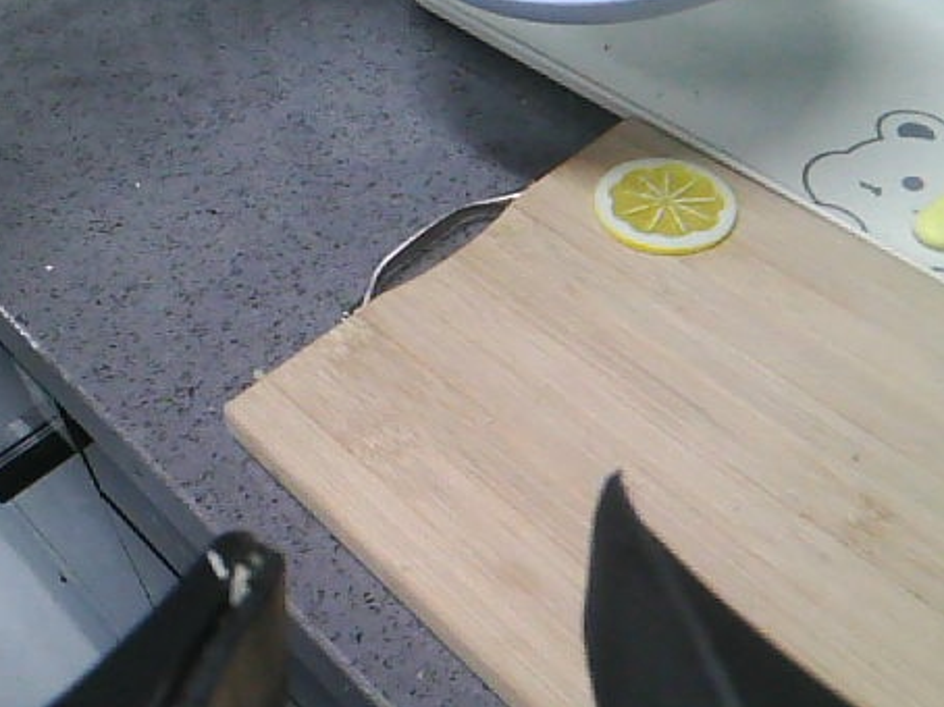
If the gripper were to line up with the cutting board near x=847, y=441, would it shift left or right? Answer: That's right.
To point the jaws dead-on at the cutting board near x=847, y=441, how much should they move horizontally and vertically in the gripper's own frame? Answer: Shift 14.5 centimetres right and 9.2 centimetres down.
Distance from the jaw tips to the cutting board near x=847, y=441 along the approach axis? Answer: 21.9 centimetres from the fingertips.
